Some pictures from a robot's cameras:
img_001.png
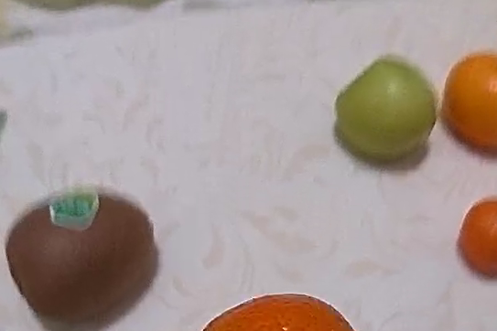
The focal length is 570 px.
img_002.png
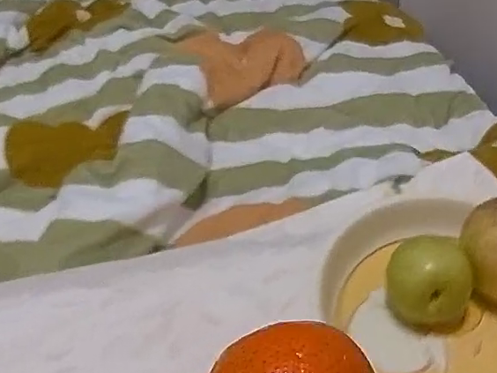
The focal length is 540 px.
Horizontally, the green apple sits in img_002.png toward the right.
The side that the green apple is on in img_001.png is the right.
